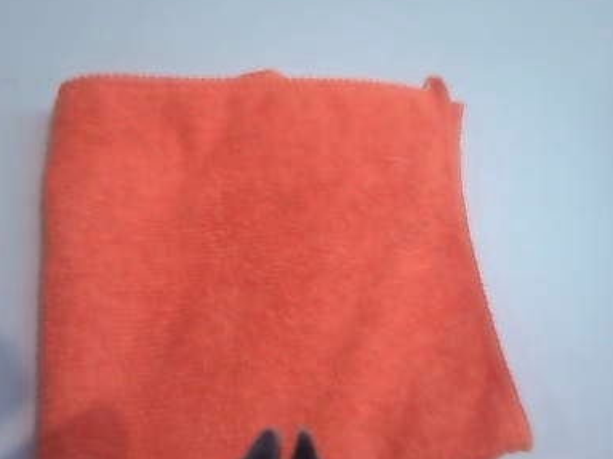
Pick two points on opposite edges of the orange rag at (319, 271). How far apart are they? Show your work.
Actual size: about 14.8 cm
Edges: (42, 308), (472, 252)
Size in pixels = sqrt((472 - 42)^2 + (308 - 252)^2) = 434 px
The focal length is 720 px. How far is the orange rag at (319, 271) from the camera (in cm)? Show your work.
Depth = focal length * actual size / size in pixels = 720 * 14.8 / 434 = 24.6 cm
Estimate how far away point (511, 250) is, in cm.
29.3
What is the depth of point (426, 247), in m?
0.264
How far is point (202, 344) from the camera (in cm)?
23.3
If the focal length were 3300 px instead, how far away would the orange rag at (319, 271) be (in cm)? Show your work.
Depth = focal length * actual size / size in pixels = 3300 * 14.8 / 434 = 112.5 cm
